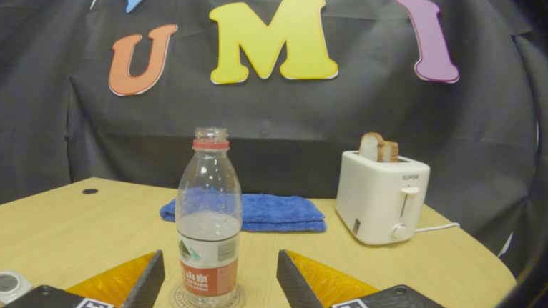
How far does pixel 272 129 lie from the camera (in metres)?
0.596

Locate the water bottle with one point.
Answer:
(209, 220)

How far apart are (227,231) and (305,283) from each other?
96 mm

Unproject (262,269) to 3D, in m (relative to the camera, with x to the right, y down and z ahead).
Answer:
(-0.008, 0.196, 0.308)

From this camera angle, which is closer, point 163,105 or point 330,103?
point 330,103

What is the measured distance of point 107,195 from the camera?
0.546m

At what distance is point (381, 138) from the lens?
0.430 meters

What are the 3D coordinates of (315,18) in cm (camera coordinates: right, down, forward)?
(14.1, -42.9, 54.1)

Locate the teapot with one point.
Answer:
[6, 284]

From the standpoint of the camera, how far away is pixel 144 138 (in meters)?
0.690

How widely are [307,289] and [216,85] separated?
636 mm

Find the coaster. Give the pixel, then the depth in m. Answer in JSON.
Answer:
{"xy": [207, 306], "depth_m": 0.192}

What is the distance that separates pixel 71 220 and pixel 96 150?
56.2 centimetres

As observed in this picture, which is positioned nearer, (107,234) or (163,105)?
(107,234)

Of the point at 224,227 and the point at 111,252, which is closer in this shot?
the point at 224,227

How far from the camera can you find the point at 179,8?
2.142ft

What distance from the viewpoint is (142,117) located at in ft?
2.250

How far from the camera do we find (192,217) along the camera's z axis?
0.171 meters

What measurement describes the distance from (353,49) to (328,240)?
20.16 inches

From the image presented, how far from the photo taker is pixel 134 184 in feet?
2.252
